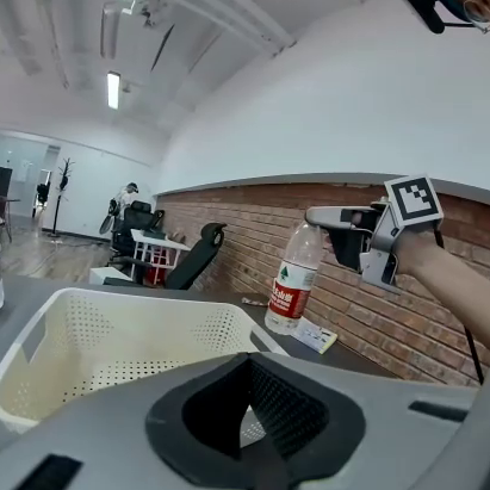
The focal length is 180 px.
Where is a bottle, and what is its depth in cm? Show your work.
Position in the image: (292, 286)
Opposite edges: (278, 273), (312, 284)
Span in the image = sqrt((312 - 278)**2 + (284 - 273)**2) = 36 px
True span ~ 6.0 cm
Distance = focal length * true span / span in the image = 180 * 6.0 / 36 = 30.0 cm
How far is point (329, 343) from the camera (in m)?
0.635
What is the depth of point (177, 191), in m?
2.511
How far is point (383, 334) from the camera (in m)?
0.568
